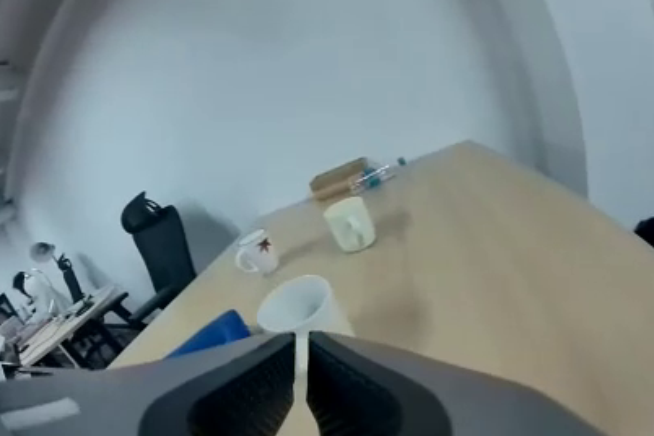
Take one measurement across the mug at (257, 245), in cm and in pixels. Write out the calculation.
Physical size ≈ 10.1 cm
Opposite edges: (257, 230), (257, 272)
Apparent size = 272 - 230 = 42 px
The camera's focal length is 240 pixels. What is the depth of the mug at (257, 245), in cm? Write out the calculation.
Distance from the camera = focal length × physical size / apparent size = 240 × 10.1 / 42 = 57.7 cm
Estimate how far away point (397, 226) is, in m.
0.50
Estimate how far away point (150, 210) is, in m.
1.08
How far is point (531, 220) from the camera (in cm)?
30.3
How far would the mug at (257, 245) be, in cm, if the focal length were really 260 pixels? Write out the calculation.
Distance from the camera = focal length × physical size / apparent size = 260 × 10.1 / 42 = 62.5 cm
